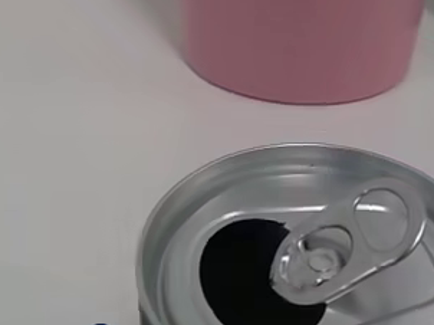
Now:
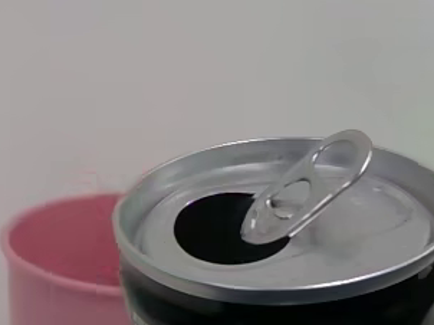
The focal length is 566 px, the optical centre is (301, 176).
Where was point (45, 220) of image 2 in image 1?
out of view
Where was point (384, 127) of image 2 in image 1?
out of view
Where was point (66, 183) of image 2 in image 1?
out of view
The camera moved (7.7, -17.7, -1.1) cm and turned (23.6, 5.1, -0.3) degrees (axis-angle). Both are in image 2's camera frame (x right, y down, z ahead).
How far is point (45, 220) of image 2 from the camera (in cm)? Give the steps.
In image 1: out of view, so can't triangulate
Depth ≈ 35.5 cm
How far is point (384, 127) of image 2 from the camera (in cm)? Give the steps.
In image 1: out of view, so can't triangulate
Depth ≈ 58.2 cm
